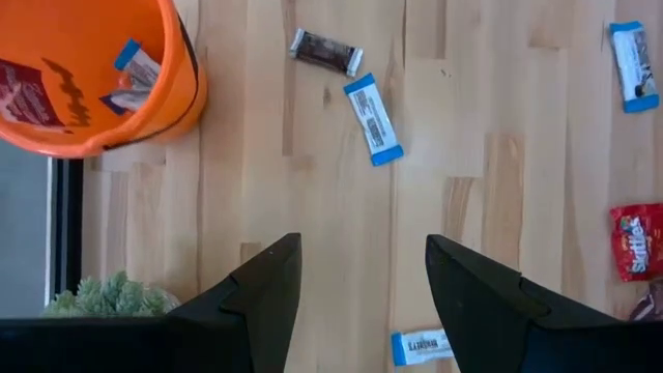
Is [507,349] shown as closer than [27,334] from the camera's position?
No

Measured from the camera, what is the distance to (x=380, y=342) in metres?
0.370

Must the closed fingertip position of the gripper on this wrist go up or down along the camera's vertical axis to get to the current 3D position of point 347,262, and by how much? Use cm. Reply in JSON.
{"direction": "down", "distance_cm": 6.1}

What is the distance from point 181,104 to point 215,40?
140mm

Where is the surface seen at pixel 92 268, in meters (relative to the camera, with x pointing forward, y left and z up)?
(0.383, 0.279, -0.091)

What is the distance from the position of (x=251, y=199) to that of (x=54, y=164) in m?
0.220

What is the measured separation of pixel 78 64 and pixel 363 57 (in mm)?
289

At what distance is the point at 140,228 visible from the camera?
0.381 m

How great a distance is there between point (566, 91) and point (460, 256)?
372mm

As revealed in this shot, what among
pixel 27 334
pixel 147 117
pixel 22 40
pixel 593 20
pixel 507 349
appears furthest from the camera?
pixel 593 20

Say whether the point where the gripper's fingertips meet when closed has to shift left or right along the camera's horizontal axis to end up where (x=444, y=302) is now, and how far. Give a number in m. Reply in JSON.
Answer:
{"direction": "right", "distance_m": 0.021}

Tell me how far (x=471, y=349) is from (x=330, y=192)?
0.973 ft

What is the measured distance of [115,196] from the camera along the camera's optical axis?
1.252 feet

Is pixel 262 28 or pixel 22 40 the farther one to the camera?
pixel 262 28

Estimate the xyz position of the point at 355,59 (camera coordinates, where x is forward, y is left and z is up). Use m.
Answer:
(0.362, -0.023, 0.141)

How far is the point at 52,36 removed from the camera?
0.302m

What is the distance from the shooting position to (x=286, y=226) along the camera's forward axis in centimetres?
37.4

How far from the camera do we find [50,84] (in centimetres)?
30.6

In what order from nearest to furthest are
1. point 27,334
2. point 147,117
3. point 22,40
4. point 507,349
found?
point 27,334, point 507,349, point 147,117, point 22,40

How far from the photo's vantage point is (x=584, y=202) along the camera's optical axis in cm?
36.1

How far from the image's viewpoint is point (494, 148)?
0.364m

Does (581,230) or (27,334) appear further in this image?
(581,230)

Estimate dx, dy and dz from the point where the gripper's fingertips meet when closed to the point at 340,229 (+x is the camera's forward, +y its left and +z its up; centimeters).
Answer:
(26.2, 0.4, -2.4)

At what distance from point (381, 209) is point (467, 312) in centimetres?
29.0

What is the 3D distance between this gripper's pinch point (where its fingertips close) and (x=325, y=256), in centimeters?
26.9

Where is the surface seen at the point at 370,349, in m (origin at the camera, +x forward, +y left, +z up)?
(0.371, -0.040, -0.177)

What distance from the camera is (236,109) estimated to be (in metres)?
0.375
